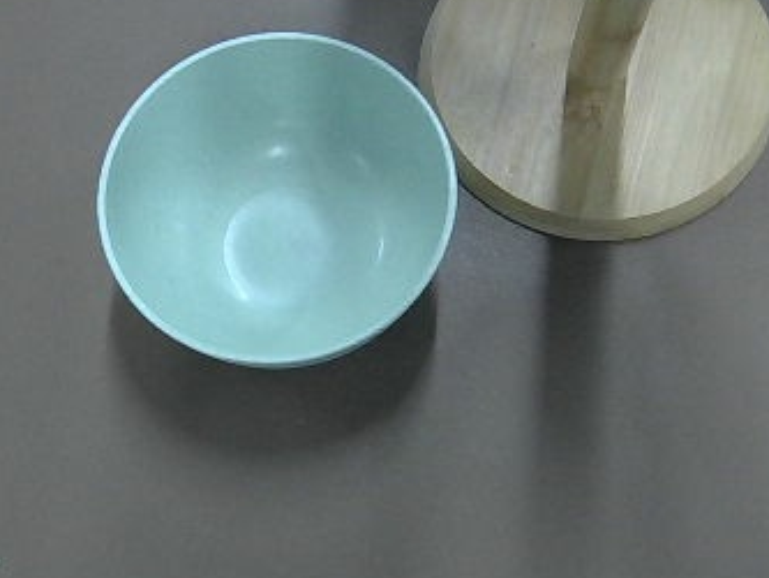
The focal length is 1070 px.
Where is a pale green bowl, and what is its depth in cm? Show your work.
Location: (280, 186)
Opposite edges: (201, 349), (352, 47)
Span in the image = sqrt((352 - 201)**2 + (349 - 47)**2) = 338 px
Physical span ~ 12.9 cm
Distance from the camera = focal length * physical span / span in the image = 1070 * 12.9 / 338 = 40.8 cm
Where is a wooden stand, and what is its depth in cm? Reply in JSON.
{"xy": [599, 70], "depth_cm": 43.0}
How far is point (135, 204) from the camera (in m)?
0.410
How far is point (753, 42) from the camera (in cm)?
44.7
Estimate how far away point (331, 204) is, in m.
0.439
